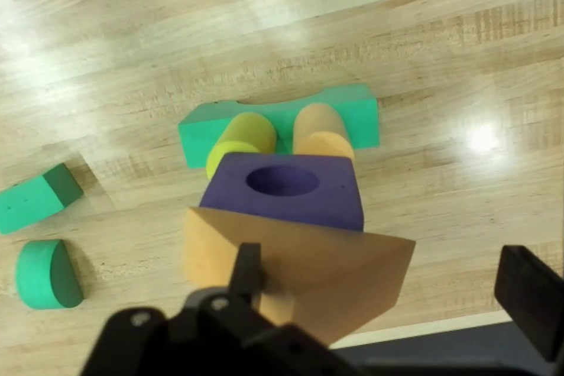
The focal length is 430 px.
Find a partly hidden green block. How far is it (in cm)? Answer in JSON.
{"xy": [49, 290], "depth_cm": 44.2}
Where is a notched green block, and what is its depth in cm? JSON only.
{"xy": [36, 198], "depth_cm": 40.0}
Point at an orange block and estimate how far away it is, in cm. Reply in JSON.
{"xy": [336, 268], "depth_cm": 16.1}
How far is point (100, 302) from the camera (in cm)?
49.7
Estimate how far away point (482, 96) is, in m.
0.388
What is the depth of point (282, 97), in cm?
39.1
